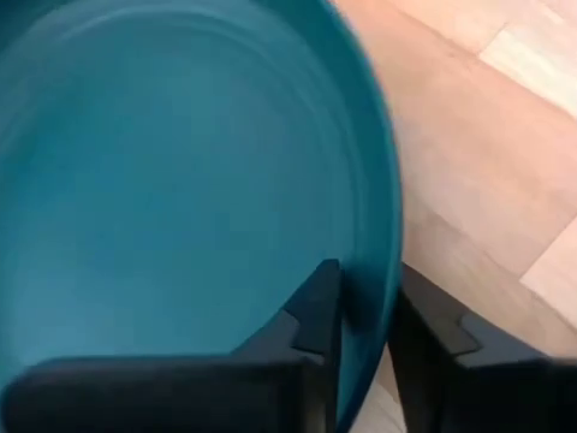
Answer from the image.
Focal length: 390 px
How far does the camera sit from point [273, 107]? 12.3 centimetres
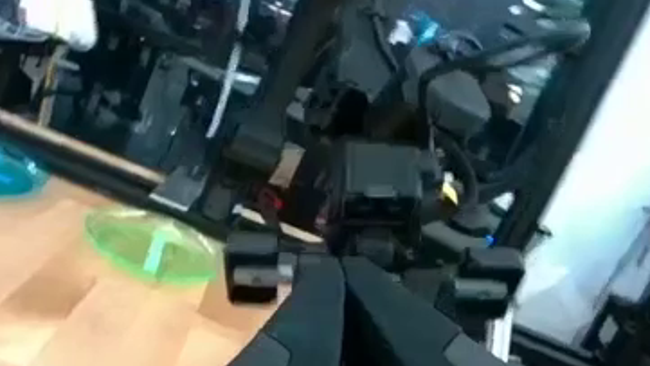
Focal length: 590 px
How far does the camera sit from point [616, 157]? 332.2 centimetres
